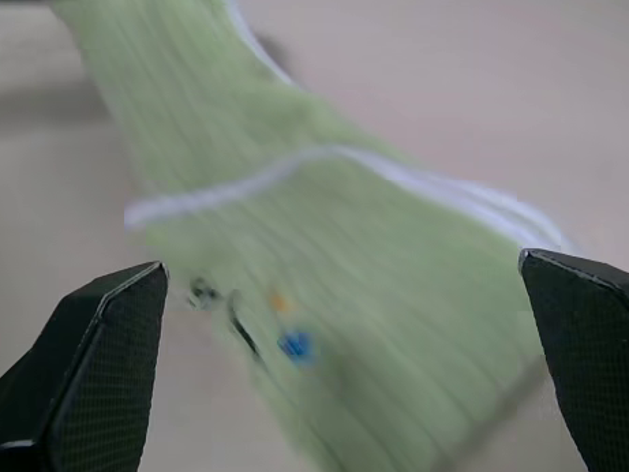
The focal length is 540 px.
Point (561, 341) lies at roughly 8.9 cm from the camera.
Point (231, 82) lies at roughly 29.3 cm from the camera.
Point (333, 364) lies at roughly 17.0 cm from the camera.
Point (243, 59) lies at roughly 30.0 cm from the camera.
